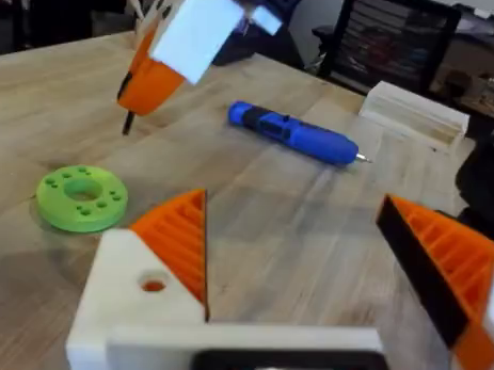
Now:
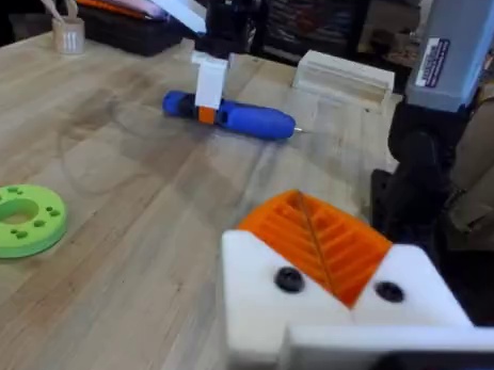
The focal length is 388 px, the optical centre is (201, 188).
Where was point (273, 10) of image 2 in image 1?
[347, 37]
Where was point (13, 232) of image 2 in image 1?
[78, 208]
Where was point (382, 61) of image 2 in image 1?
[454, 103]
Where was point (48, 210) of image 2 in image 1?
[111, 194]
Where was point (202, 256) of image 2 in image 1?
[248, 263]
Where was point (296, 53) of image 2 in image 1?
[363, 83]
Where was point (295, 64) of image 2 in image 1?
[362, 93]
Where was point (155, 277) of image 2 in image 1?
hidden
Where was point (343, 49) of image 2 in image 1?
[415, 85]
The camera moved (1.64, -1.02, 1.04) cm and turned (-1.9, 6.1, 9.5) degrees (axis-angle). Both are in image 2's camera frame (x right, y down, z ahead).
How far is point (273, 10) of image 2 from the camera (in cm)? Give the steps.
Match in image 1: (347, 37)
Lens distortion: small
Without the rotation = (347, 37) rotated by (1.9, -6.1, -9.5) degrees = (276, 8)
Disparity in x = 276 - 273 = 3 px, too small to triangulate
Estimated depth ≈ 172.5 cm
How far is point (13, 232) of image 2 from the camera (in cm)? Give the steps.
Match in image 1: (78, 208)
Lens distortion: small
Without the rotation = (78, 208) rotated by (1.9, -6.1, -9.5) degrees = (35, 220)
Disparity in x = 35 - 13 = 22 px
Pixels from centre = 35 - 201 = -166 px
Depth = (focal length * move right - pixels from centre * move ahead) / disparity = (388 * 1.64 - (-166) * 1.04) / 22 = (636.32 - (-172.64)) / 22 = 808.96 / 22 = 36.8 cm
